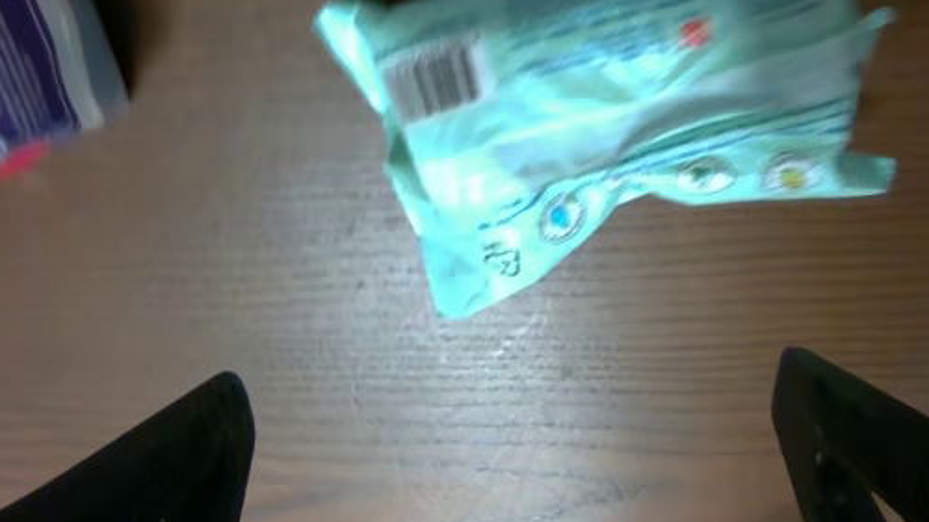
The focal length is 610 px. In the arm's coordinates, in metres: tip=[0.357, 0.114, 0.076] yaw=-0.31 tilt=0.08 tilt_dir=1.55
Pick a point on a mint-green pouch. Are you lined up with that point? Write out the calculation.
Mint-green pouch: at (630, 73)
Where the gripper would land: (500, 259)
Gap right in the image ≈ 0.026 m
Gap up in the image ≈ 0.045 m
Image right, in the arm's axes = (cos(yaw), sin(yaw)) = (cos(-0.31), sin(-0.31)) = (0.952, -0.305)
Image up, in the arm's axes = (-sin(yaw), cos(yaw)) = (0.305, 0.952)
Move = gap right * image right + gap up * image up = 0.026 * (0.952, -0.305) + 0.045 * (0.305, 0.952) = (0.038, 0.035) m
Goal = tip + move = (0.357, 0.114) + (0.038, 0.035) = (0.395, 0.149) m
Length of the move = sqrt(0.038^2 + 0.035^2) = 0.052 m
Lined up (within 0.02 m)? 0.052 >= 0.02, so no
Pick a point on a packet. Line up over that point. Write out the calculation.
Packet: at (13, 84)
Where the gripper would land: (500, 259)
Gap right in the image ≈ -0.096 m
Gap up in the image ≈ 0.045 m
Image right, in the arm's axes = (cos(yaw), sin(yaw)) = (cos(-0.31), sin(-0.31)) = (0.952, -0.305)
Image up, in the arm's axes = (-sin(yaw), cos(yaw)) = (0.305, 0.952)
Move = gap right * image right + gap up * image up = -0.096 * (0.952, -0.305) + 0.045 * (0.305, 0.952) = (-0.078, 0.072) m
Goal = tip + move = (0.357, 0.114) + (-0.078, 0.072) = (0.279, 0.186) m
Length of the move = sqrt((-0.078)^2 + 0.072^2) = 0.106 m
Already lined up (within 0.02 m)? 0.106 >= 0.02, so no
